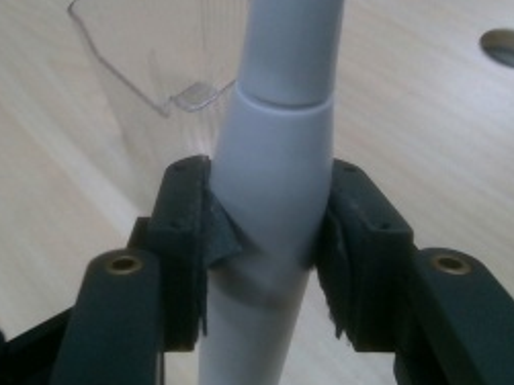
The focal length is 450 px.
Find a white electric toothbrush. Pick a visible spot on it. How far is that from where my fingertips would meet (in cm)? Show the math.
Where the fingertips would meet: at (253, 187), depth ≈ 11.2 cm
White electric toothbrush: at (271, 158), depth ≈ 8.1 cm
Forward = object depth − fingertip depth = 8.1 − 11.2 = -3.1 cm
Right of the fingertips ≈ 0.1 cm
Down from the fingertips ≈ -0.7 cm
Straight-line distance = √(forward² + right² + down²) = √((-3.1)² + 0.1² + (-0.7)²) = 3.2 cm
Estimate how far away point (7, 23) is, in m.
0.407
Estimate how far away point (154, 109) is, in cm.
21.3
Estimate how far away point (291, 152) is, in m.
0.080
